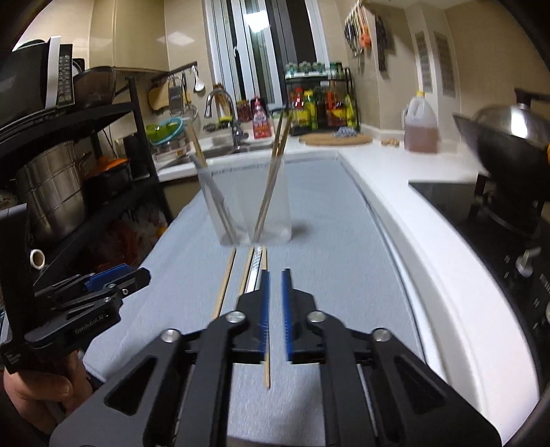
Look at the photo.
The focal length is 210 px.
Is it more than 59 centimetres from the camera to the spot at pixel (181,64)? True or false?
true

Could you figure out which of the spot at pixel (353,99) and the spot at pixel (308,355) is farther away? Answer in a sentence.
Between the spot at pixel (353,99) and the spot at pixel (308,355), the more distant from the lens is the spot at pixel (353,99).

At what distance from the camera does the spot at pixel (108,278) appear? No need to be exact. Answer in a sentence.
The camera depth at the spot at pixel (108,278) is 16 centimetres.

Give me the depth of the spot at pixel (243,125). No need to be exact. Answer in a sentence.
From the look of it, the spot at pixel (243,125) is 127 centimetres from the camera.

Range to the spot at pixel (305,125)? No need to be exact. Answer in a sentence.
From the viewpoint of this photo, the spot at pixel (305,125) is 109 centimetres away.

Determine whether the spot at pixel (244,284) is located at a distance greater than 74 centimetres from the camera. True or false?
false

